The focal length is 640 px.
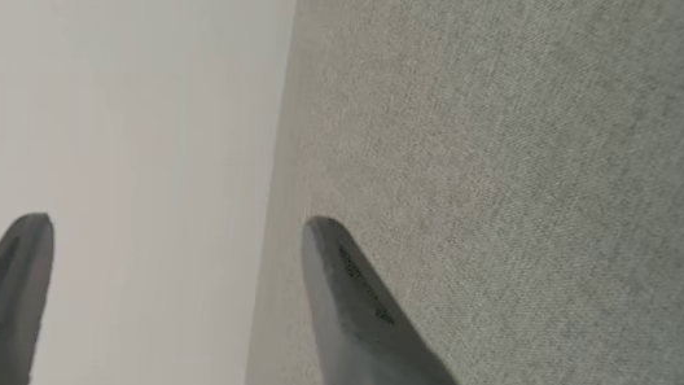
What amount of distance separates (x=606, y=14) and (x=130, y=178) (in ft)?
1.87

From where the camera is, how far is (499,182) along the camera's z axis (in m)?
0.20

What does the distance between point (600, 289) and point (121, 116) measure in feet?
1.75

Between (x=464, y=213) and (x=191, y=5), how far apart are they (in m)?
0.44

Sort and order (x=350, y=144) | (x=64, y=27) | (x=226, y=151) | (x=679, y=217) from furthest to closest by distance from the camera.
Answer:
(x=226, y=151), (x=64, y=27), (x=350, y=144), (x=679, y=217)

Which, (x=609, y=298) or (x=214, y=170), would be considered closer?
(x=609, y=298)

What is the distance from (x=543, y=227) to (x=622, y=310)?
2.8cm

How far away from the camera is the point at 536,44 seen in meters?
0.18

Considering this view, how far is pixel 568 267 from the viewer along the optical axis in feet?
0.59

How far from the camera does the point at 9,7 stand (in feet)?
1.71

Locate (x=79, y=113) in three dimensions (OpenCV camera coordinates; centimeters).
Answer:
(-25.8, -7.7, 59.9)

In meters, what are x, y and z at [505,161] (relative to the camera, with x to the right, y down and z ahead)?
(0.044, -0.009, 0.197)

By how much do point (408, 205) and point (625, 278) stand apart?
92 millimetres

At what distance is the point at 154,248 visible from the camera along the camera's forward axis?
0.71m

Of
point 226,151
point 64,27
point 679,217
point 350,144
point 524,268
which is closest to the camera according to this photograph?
point 679,217

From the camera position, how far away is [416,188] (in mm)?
243

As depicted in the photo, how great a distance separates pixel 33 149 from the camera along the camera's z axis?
0.60m

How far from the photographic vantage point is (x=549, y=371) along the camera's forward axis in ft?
0.62

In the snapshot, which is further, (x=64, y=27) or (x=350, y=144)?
(x=64, y=27)

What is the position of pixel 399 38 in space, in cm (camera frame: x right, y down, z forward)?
(2.1, -5.8, 24.8)

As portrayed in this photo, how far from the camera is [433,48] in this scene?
0.23 metres

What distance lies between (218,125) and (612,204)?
53.1 cm
